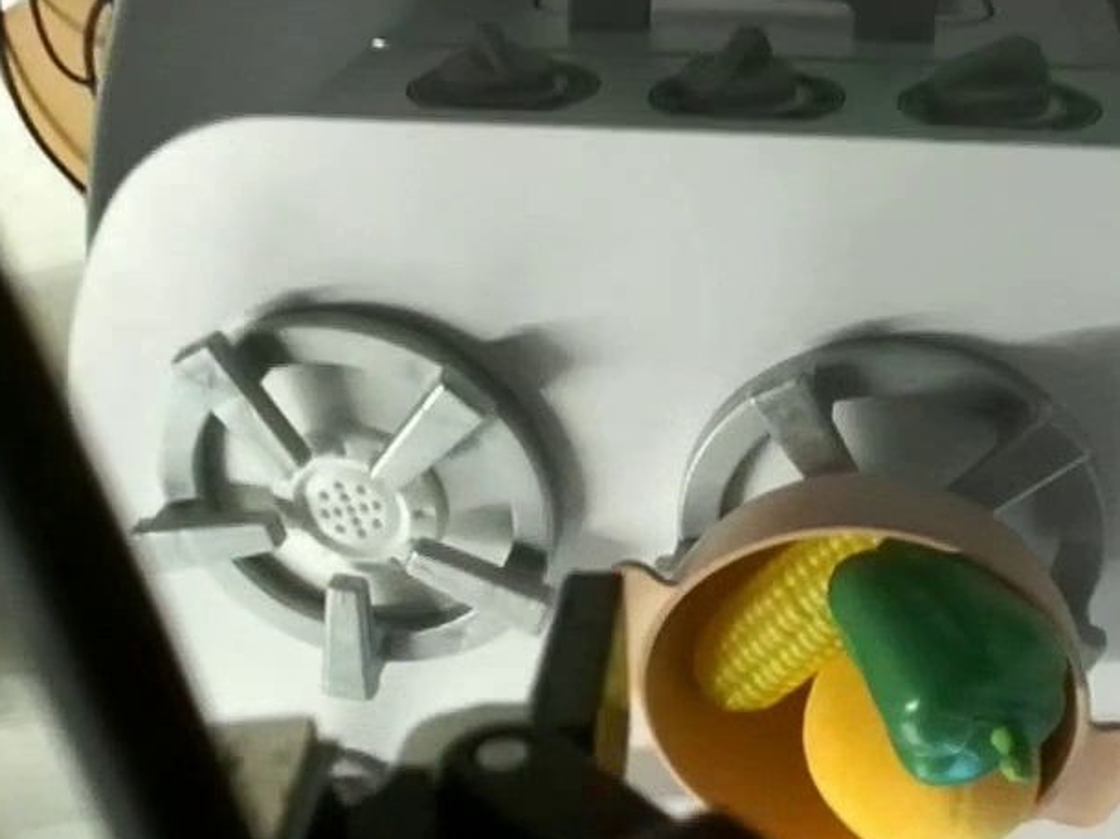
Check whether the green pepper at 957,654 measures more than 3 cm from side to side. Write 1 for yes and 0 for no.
1
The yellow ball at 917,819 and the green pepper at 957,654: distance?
6.6 cm
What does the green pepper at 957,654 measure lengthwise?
6.2 cm
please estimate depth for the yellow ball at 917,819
35.4 cm
